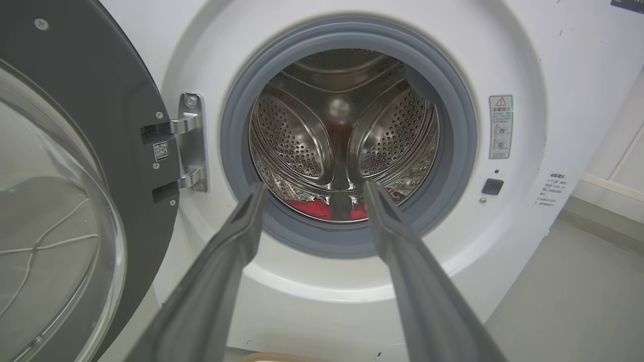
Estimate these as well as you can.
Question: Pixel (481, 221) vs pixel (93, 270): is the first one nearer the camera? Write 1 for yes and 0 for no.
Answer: 0

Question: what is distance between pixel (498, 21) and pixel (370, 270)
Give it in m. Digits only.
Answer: 0.381

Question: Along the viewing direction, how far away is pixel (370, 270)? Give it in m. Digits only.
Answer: 0.423

